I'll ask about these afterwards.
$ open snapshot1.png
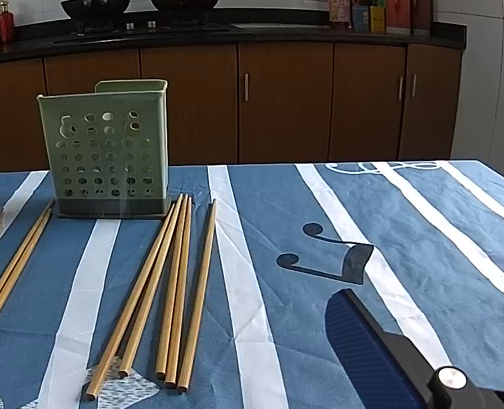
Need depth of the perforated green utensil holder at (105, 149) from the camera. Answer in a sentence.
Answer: The depth of the perforated green utensil holder at (105, 149) is 15.1 inches.
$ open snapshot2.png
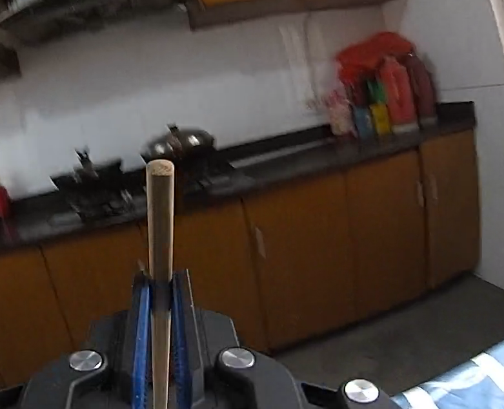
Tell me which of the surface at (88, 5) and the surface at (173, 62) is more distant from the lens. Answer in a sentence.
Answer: Of the surface at (88, 5) and the surface at (173, 62), the camera is farther from the surface at (173, 62).
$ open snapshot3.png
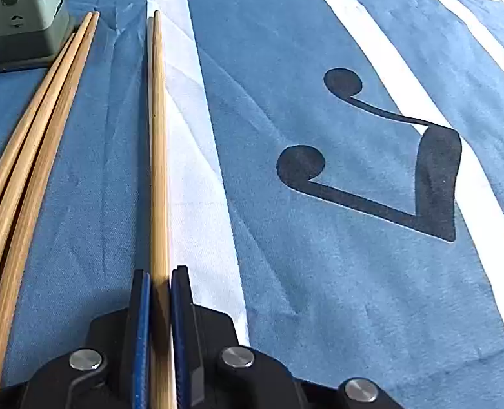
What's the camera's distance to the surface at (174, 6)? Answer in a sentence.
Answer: The distance from the camera to the surface at (174, 6) is 9.4 inches.
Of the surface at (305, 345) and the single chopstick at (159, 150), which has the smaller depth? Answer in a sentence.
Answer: For the surface at (305, 345) versus the single chopstick at (159, 150), closer to the camera is the surface at (305, 345).
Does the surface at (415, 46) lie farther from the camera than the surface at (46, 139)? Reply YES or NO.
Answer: YES
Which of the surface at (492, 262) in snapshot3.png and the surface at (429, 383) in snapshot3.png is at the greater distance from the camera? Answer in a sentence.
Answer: For the surface at (492, 262) in snapshot3.png versus the surface at (429, 383) in snapshot3.png, the deeper object is the surface at (492, 262) in snapshot3.png.
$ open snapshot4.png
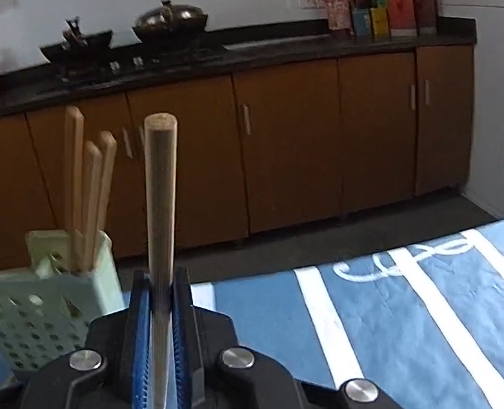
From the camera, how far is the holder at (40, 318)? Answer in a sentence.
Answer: Relative to the camera, the holder at (40, 318) sits at a depth of 10.9 inches.
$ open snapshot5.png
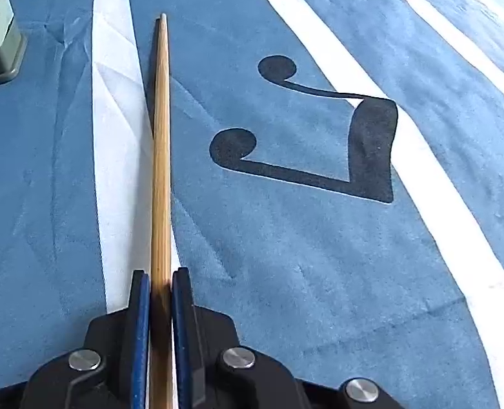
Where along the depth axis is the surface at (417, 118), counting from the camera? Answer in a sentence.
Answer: Measured from the camera, the surface at (417, 118) is 7.9 inches away.
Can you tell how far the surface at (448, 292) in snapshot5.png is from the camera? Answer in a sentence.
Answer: The range from the camera to the surface at (448, 292) in snapshot5.png is 5.5 inches.
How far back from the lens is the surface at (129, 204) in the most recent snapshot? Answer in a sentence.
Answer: The range from the camera to the surface at (129, 204) in the most recent snapshot is 6.0 inches.
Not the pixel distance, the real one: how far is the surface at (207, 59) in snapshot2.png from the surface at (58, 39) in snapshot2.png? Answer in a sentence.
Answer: The distance separating the surface at (207, 59) in snapshot2.png and the surface at (58, 39) in snapshot2.png is roughly 29.2 inches.
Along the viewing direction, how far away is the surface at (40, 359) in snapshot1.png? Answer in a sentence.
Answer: The camera is separated from the surface at (40, 359) in snapshot1.png by 9.2 inches.
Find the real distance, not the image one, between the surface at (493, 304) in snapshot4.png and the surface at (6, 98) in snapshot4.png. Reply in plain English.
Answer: Straight-line distance, the surface at (493, 304) in snapshot4.png to the surface at (6, 98) in snapshot4.png: 64.6 inches.
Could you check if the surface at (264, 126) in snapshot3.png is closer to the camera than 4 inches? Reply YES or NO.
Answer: NO
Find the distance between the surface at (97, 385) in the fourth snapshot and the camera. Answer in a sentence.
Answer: From the lens, the surface at (97, 385) in the fourth snapshot is about 2.9 inches away.
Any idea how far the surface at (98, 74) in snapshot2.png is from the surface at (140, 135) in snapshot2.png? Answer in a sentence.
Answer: From the surface at (98, 74) in snapshot2.png to the surface at (140, 135) in snapshot2.png it is 14.2 inches.
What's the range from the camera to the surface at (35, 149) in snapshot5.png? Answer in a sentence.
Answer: Relative to the camera, the surface at (35, 149) in snapshot5.png sits at a depth of 6.6 inches.
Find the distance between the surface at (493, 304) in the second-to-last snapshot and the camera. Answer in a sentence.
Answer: The distance from the camera to the surface at (493, 304) in the second-to-last snapshot comes out to 15.2 inches.
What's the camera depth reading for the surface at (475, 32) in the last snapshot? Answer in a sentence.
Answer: The distance between the lens and the surface at (475, 32) in the last snapshot is 11.0 inches.
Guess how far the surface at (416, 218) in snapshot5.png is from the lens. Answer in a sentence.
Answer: From the lens, the surface at (416, 218) in snapshot5.png is about 6.3 inches away.
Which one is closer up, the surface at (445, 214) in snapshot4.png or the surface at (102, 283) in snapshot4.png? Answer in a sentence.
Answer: In the comparison between the surface at (445, 214) in snapshot4.png and the surface at (102, 283) in snapshot4.png, the closer to the camera is the surface at (102, 283) in snapshot4.png.
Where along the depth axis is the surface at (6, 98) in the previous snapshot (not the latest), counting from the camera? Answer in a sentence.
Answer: The z-distance from the camera to the surface at (6, 98) in the previous snapshot (not the latest) is 52.0 inches.
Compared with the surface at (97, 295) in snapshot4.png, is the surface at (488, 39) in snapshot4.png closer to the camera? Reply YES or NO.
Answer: NO
